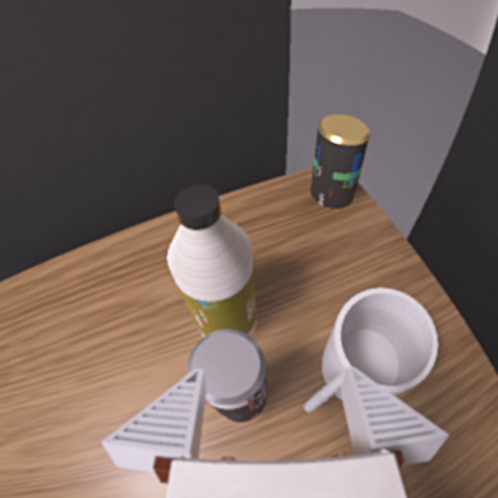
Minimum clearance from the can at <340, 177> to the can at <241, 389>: 9.9 inches
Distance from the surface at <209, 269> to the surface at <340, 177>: 9.7 inches
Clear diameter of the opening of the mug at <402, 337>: 3.4 inches
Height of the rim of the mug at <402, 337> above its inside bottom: 3.2 inches
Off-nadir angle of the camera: 36°
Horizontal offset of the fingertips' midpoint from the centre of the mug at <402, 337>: 4.6 inches
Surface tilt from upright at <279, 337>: 90°
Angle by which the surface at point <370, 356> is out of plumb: 90°
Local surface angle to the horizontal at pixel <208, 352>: 0°
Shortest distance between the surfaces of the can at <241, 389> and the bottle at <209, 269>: 1.2 inches
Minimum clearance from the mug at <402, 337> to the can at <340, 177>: 6.8 inches
